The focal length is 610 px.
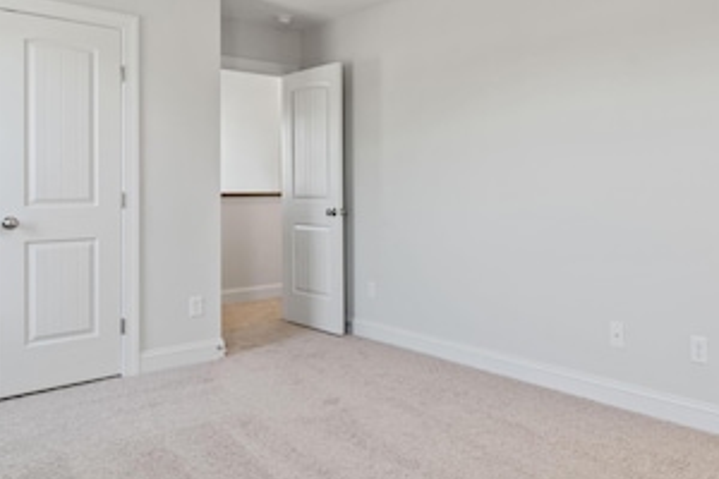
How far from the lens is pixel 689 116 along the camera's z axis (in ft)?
8.63

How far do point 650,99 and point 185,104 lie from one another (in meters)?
2.83

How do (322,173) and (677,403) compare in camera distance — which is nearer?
(677,403)

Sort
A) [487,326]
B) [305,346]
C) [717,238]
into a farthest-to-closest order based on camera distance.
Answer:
[305,346]
[487,326]
[717,238]

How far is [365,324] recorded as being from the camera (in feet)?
15.6

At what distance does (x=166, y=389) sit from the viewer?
3.68 m

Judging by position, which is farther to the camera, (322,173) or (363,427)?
(322,173)

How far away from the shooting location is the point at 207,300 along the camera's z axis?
425 cm

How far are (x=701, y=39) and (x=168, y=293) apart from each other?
133 inches

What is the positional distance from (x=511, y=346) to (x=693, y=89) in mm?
1796

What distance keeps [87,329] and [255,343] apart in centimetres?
114

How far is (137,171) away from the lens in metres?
3.94

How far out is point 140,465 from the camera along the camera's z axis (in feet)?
8.82

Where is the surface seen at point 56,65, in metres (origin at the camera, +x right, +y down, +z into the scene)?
(-1.63, -0.98, 3.67)

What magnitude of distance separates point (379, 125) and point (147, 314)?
6.50 ft

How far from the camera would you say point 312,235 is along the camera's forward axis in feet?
16.4

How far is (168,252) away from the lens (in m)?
4.11

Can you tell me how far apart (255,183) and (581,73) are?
15.3 ft

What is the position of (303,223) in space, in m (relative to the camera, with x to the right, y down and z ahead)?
(-0.40, -0.14, 5.09)

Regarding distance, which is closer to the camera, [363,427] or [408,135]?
[363,427]

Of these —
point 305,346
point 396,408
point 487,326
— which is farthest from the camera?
point 305,346

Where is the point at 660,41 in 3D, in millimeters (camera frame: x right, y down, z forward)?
(1473, -966, 2720)

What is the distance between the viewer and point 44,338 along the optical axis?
12.4 feet
